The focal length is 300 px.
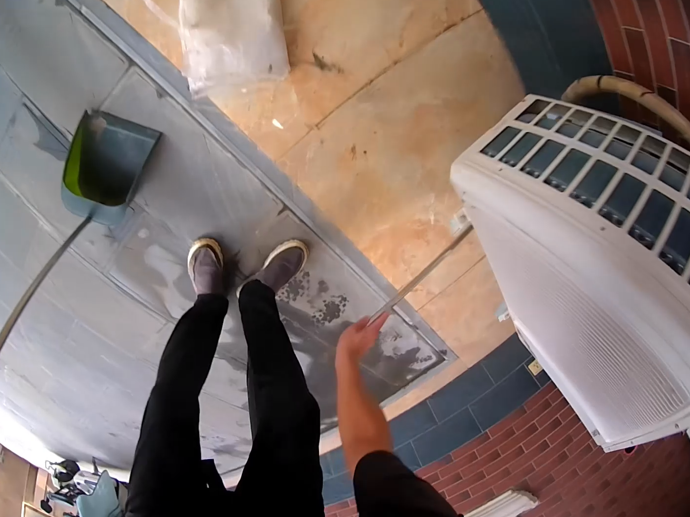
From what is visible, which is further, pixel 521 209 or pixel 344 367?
pixel 344 367

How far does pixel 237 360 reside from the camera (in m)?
1.10

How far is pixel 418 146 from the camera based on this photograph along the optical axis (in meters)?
0.80

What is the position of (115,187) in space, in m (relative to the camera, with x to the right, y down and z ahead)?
(-0.597, -0.184, 0.604)

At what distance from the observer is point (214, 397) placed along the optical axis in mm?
1245

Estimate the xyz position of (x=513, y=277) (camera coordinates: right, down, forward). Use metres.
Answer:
(0.393, 0.046, 0.620)

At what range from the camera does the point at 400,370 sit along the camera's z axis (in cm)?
142.4

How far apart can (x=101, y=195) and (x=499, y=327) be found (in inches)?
70.31

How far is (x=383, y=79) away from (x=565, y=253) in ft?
1.93

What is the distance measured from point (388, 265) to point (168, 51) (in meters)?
0.90

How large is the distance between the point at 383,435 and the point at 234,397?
103.2 cm

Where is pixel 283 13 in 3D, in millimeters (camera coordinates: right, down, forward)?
(-129, -572, 518)

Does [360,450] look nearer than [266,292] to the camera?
Yes

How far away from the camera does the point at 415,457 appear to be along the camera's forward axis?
1470mm

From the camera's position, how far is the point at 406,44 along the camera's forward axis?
2.027ft

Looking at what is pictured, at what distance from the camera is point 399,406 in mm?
1622

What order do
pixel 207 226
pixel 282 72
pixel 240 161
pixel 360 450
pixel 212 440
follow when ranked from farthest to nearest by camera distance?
pixel 212 440, pixel 207 226, pixel 240 161, pixel 282 72, pixel 360 450

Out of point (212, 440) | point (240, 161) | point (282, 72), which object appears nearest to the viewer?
point (282, 72)

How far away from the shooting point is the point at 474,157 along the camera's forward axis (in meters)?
0.54

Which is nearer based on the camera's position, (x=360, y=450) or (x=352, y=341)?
(x=360, y=450)

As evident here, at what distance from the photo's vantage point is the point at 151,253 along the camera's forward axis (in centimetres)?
76.9

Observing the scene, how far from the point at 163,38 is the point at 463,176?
0.75 m

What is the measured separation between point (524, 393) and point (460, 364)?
427 mm
